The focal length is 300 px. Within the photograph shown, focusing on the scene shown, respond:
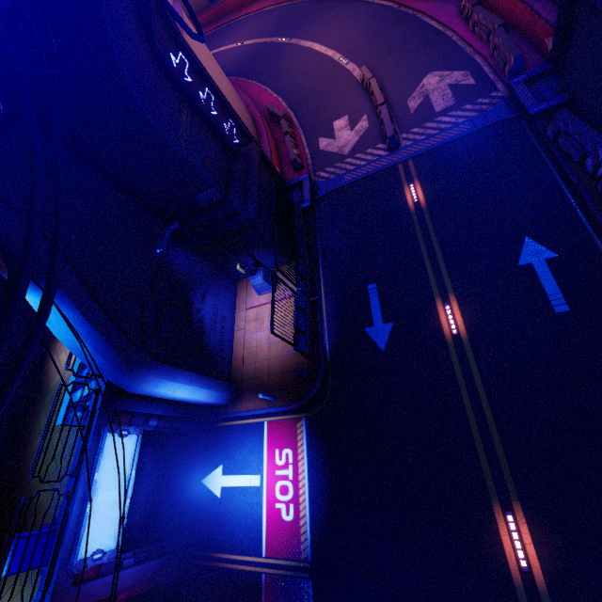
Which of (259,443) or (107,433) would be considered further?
(259,443)

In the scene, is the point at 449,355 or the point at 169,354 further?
the point at 169,354

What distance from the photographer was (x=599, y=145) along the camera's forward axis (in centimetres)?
966

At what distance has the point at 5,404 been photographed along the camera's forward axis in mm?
4422

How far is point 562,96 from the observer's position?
38.1 ft

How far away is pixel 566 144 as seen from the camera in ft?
35.2

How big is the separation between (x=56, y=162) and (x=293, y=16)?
3164 cm

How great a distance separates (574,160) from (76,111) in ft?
53.5

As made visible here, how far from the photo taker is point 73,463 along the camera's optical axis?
10.0m

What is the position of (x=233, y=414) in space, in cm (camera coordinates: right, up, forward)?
(-291, -491, 1303)

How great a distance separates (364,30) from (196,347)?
24.0m

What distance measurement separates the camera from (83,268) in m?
9.10

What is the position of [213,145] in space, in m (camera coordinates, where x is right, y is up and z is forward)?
(-3.43, 6.15, 11.88)

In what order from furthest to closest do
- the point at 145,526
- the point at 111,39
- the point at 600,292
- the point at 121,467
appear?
the point at 145,526
the point at 121,467
the point at 600,292
the point at 111,39

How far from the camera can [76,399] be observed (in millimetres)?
10359

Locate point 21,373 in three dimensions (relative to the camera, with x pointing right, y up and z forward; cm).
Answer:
(-434, -113, 467)

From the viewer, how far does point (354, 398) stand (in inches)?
438

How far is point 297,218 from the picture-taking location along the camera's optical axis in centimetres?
1498

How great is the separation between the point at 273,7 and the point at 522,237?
3564cm

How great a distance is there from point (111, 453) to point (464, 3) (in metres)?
26.5

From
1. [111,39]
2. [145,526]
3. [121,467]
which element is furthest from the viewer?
[145,526]

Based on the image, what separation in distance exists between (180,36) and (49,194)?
300 inches

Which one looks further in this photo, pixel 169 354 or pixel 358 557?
pixel 169 354
